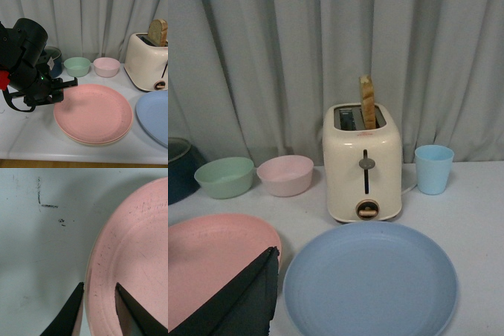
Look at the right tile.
1. Estimate the physical length of the whole blue cup at 433,168 from the picture. Measure in inches. No need to be exact. Spell it out.
four inches
2. Not the pixel distance, the real one: how far is the whole blue cup at 433,168 from the toaster at 363,171? Measure in inches. No need to be exact. Spell it out.
seven inches
3. When you look at this photo, can you tell me which of the two, the toaster at 363,171 or the whole blue cup at 433,168, is positioned farther away from the camera that took it?
the whole blue cup
